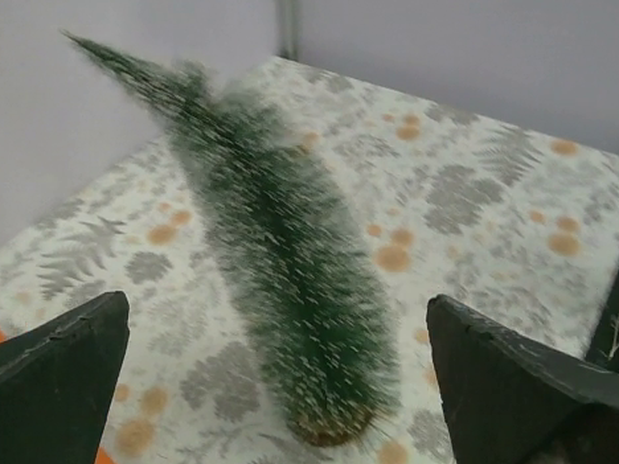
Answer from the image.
Out of the point at x=294, y=33 and the point at x=617, y=128, which is closer in? Answer: The point at x=617, y=128.
How far is the point at x=246, y=146 from where the picture was taken? [millimeters] Answer: ~317 mm.
Estimate the extra distance from the camera to the point at x=282, y=12 compared with the point at x=397, y=194. [millimeters] Answer: ~264 mm.
